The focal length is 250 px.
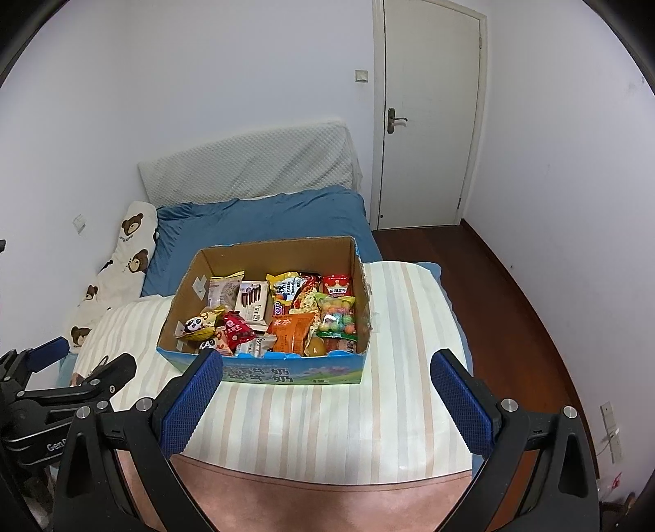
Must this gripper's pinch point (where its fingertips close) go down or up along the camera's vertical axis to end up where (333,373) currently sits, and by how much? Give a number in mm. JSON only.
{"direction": "down", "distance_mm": 114}

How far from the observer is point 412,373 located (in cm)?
41.1

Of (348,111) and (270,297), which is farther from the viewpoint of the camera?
(348,111)

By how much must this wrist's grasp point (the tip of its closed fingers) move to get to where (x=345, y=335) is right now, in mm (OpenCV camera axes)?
(38, 69, 317)

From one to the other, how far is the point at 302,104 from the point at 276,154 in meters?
0.411

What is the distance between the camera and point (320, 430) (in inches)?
14.14

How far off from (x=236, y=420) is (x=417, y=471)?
31.9cm

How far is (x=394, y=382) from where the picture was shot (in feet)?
1.331

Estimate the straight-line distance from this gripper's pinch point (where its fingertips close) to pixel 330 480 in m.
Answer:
0.327

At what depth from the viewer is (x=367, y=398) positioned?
39.1 centimetres

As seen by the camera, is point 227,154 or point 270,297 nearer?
point 270,297

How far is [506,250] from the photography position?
1.592m

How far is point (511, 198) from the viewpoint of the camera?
1411 millimetres

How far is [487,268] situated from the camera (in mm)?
1760

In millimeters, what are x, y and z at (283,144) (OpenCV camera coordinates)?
(-293, -949, 1604)

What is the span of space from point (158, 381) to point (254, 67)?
1.802 m

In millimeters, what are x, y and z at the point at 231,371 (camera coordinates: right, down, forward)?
(-156, 159, 382)

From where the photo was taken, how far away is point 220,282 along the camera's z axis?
1.754 feet

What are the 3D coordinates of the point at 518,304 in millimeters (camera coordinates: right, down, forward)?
(1475, 205, 1483)

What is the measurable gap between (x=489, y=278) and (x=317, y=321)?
181.3 cm

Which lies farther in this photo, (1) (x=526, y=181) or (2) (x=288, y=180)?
(2) (x=288, y=180)

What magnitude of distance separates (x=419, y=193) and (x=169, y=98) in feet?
7.156

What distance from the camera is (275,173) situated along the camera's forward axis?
1.743 meters

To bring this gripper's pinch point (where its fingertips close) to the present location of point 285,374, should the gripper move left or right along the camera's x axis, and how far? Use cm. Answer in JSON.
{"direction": "left", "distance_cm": 6.3}

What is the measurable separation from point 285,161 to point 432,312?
159.8 cm
